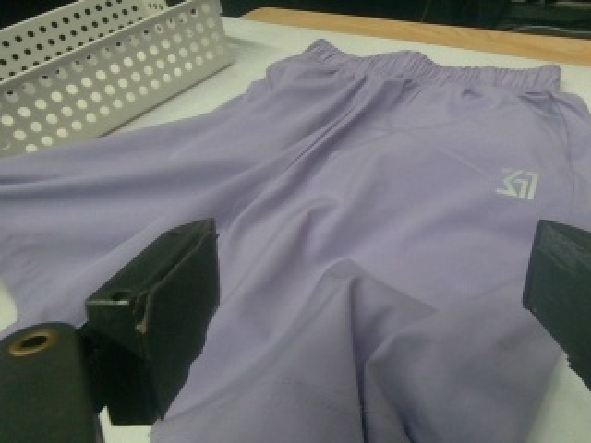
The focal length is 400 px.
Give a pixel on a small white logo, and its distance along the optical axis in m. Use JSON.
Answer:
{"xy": [518, 185], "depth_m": 0.249}

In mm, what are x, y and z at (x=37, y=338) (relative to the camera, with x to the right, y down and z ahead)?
(-39, 18, 64)

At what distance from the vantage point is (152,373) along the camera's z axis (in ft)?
0.223

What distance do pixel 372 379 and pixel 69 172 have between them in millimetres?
289

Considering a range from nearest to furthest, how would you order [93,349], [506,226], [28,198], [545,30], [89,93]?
[93,349]
[506,226]
[28,198]
[89,93]
[545,30]

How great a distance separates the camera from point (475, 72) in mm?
344

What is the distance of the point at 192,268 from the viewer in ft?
0.266

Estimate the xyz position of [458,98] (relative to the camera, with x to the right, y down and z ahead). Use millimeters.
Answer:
(139, -104, 329)

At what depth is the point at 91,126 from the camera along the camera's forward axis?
0.422 meters

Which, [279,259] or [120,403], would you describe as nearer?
[120,403]

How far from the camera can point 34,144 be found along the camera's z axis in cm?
39.5

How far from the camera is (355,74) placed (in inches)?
15.19

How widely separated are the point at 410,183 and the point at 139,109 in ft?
1.032

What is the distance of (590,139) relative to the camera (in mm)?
248

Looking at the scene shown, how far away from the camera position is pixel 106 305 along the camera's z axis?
0.064 metres

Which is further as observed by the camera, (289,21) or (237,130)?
(289,21)

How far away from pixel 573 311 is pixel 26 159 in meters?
0.382
